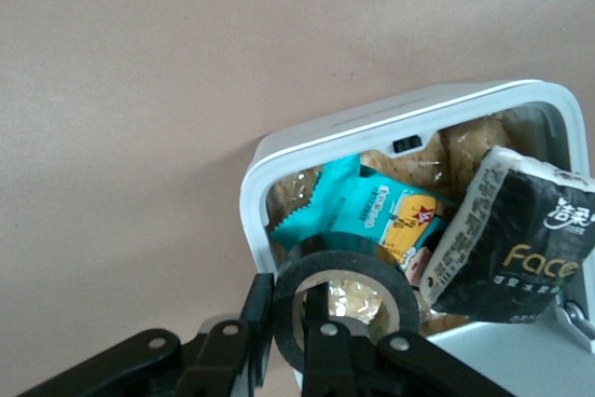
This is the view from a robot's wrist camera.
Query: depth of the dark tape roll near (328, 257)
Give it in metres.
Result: 0.144m
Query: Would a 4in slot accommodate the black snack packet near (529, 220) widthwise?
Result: yes
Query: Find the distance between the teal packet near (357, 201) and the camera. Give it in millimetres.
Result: 180mm
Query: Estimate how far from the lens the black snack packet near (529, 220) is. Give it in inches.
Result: 6.4in
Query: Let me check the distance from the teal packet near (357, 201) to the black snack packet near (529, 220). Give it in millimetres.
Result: 68mm
